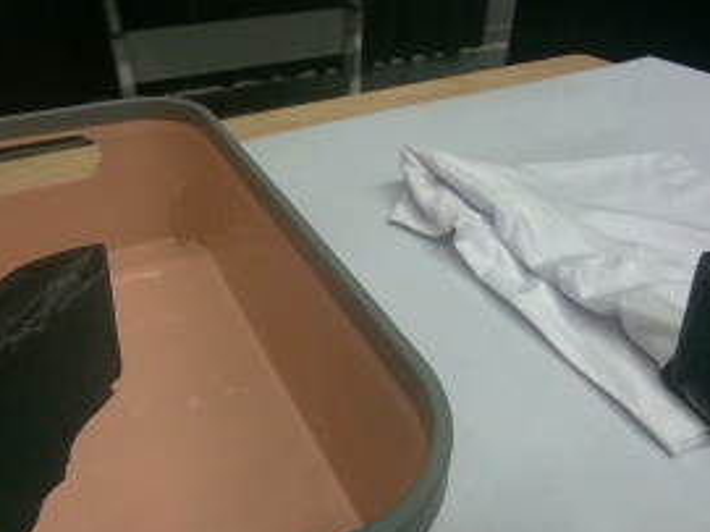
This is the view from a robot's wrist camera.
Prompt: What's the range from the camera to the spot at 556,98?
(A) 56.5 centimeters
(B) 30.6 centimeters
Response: (A) 56.5 centimeters

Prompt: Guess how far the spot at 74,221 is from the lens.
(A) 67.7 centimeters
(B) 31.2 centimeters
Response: (B) 31.2 centimeters

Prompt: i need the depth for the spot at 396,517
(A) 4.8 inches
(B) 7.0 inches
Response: (A) 4.8 inches

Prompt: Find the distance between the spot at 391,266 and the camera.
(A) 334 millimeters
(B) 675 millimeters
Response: (A) 334 millimeters

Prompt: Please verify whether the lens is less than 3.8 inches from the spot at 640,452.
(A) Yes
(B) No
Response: (B) No

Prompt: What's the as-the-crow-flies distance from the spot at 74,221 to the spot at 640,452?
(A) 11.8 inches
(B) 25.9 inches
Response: (A) 11.8 inches

